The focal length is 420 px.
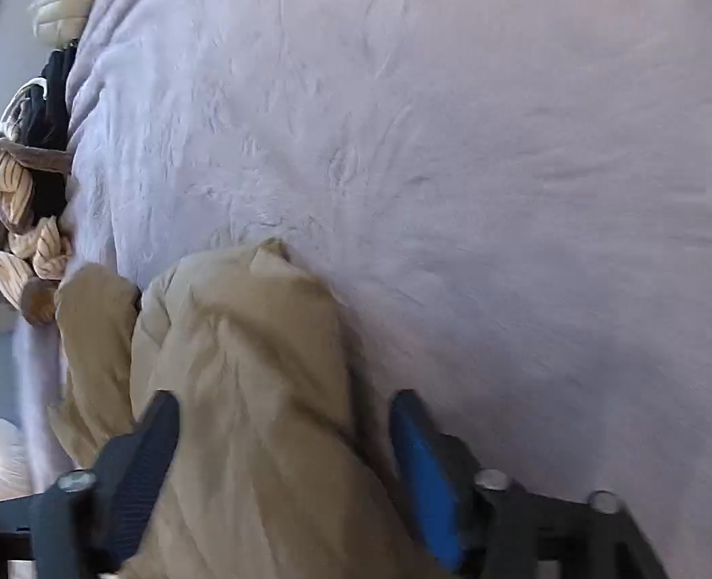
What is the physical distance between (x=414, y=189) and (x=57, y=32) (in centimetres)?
93.8

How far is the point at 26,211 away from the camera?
1.944 feet

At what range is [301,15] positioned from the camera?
0.589 ft

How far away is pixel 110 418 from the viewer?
278 millimetres

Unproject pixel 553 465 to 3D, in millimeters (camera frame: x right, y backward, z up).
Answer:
(57, -99, -47)

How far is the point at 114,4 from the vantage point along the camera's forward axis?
45.8cm

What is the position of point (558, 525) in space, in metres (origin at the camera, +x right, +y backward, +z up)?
(0.043, -0.068, -0.047)

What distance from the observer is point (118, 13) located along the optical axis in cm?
43.8

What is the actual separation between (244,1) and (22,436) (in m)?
1.504

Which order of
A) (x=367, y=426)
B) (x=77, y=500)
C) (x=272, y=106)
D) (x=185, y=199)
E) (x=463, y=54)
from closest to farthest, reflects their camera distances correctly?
(x=77, y=500)
(x=463, y=54)
(x=367, y=426)
(x=272, y=106)
(x=185, y=199)

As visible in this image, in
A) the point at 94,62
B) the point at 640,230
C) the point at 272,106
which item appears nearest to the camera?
the point at 640,230

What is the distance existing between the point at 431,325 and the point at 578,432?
56 mm

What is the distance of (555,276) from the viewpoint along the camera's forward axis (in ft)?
0.337

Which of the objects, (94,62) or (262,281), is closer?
(262,281)

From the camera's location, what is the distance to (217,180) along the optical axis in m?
0.227

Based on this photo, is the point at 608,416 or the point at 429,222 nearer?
the point at 608,416

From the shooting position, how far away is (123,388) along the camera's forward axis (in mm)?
260

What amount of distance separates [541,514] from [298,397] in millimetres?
71

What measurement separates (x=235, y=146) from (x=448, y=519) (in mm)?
209

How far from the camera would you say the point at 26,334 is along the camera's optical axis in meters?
0.720

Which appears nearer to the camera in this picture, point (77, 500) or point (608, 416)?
point (77, 500)

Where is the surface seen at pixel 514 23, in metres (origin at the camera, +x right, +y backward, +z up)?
(0.053, -0.105, 0.082)

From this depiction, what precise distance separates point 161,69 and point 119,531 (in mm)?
376
